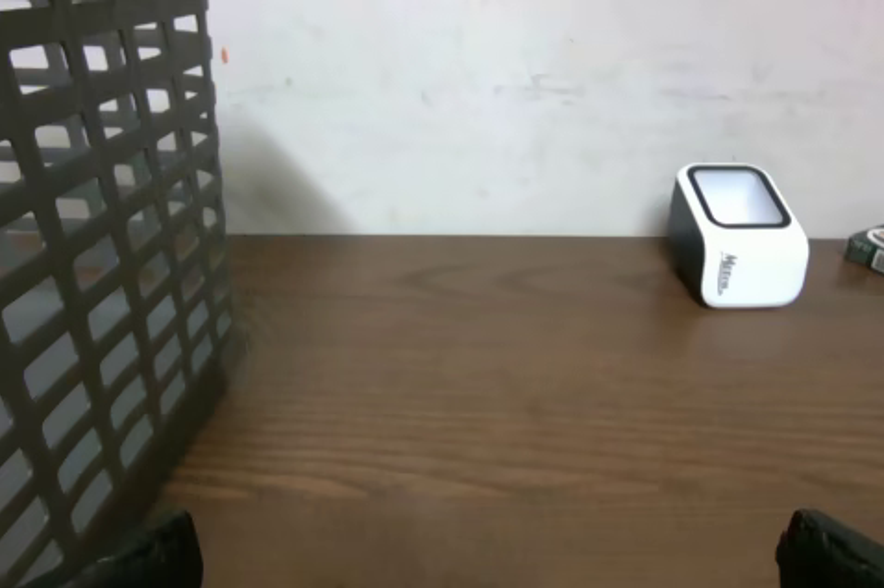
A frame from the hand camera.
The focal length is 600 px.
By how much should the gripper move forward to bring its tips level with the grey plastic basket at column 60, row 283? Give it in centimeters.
approx. 12 centimeters
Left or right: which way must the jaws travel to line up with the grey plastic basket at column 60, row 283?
left
